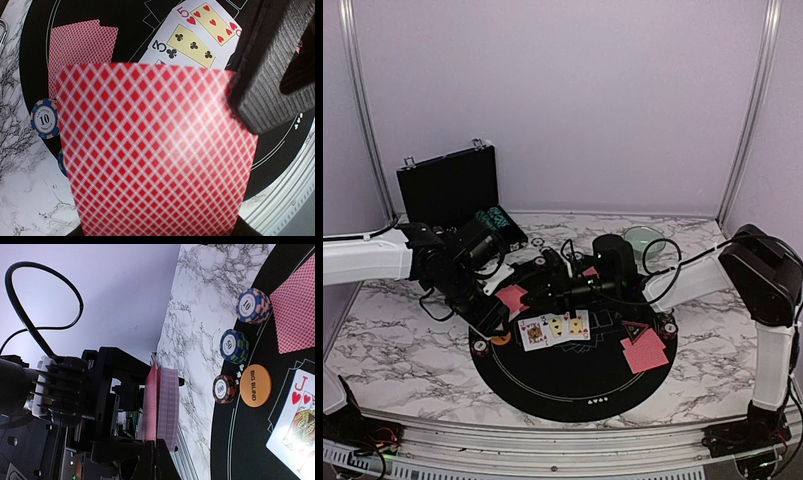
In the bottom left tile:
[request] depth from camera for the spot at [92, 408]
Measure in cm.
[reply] It's roughly 13.8 centimetres from the lens.
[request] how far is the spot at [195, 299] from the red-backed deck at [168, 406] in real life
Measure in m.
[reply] Roughly 0.291 metres in a straight line.
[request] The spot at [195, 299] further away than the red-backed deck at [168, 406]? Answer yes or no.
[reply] yes
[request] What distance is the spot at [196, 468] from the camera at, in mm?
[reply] The spot at [196, 468] sits about 270 millimetres away.
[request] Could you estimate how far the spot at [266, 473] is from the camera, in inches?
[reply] Somewhere near 5.0 inches.
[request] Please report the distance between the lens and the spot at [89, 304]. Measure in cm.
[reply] Maybe 54.2 centimetres.
